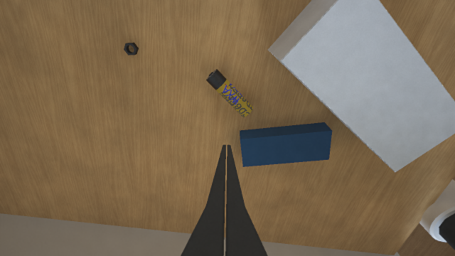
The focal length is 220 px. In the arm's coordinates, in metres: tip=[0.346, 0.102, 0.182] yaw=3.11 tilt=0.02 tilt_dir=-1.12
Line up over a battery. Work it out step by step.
Battery: at (229, 93)
Where the gripper would land: (228, 94)
Error right in the picture ≈ 0.001 m
Error up in the picture ≈ 0.002 m
Picture right, in the arm's axes = (cos(yaw), sin(yaw)) = (cos(3.11), sin(3.11)) = (-1.000, 0.032)
Picture up, in the arm's axes = (-sin(yaw), cos(yaw)) = (-0.032, -1.000)
Move = error right × picture right + error up × picture up = 0.001 × (-1.000, 0.032) + 0.002 × (-0.032, -1.000) = (-0.001, -0.002) m
New position = tip + move = (0.346, 0.102) + (-0.001, -0.002) = (0.345, 0.100) m
Length of the move = √((-0.001)² + (-0.002)²) = 0.002 m
Already lined up (within 0.02 m)? 0.002 < 0.02, so yes
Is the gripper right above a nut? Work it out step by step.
Nut: at (129, 51)
Where the gripper would land: (228, 94)
Error right in the picture ≈ -0.115 m
Error up in the picture ≈ 0.044 m
Picture right, in the arm's axes = (cos(yaw), sin(yaw)) = (cos(3.11), sin(3.11)) = (-1.000, 0.032)
Picture up, in the arm's axes = (-sin(yaw), cos(yaw)) = (-0.032, -1.000)
Move = error right × picture right + error up × picture up = -0.115 × (-1.000, 0.032) + 0.044 × (-0.032, -1.000) = (0.114, -0.048) m
New position = tip + move = (0.346, 0.102) + (0.114, -0.048) = (0.460, 0.054) m
Length of the move = √(0.114² + (-0.048)²) = 0.124 m
Lined up (within 0.02 m)? 0.124 ≥ 0.02, so no
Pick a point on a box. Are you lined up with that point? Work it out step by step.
Box: at (368, 77)
Where the gripper would land: (228, 94)
Error right in the picture ≈ 0.121 m
Error up in the picture ≈ 0.036 m
Picture right, in the arm's axes = (cos(yaw), sin(yaw)) = (cos(3.11), sin(3.11)) = (-1.000, 0.032)
Picture up, in the arm's axes = (-sin(yaw), cos(yaw)) = (-0.032, -1.000)
Move = error right × picture right + error up × picture up = 0.121 × (-1.000, 0.032) + 0.036 × (-0.032, -1.000) = (-0.122, -0.032) m
New position = tip + move = (0.346, 0.102) + (-0.122, -0.032) = (0.224, 0.070) m
Length of the move = √((-0.122)² + (-0.032)²) = 0.126 m
Lined up (within 0.02 m)? 0.126 ≥ 0.02, so no
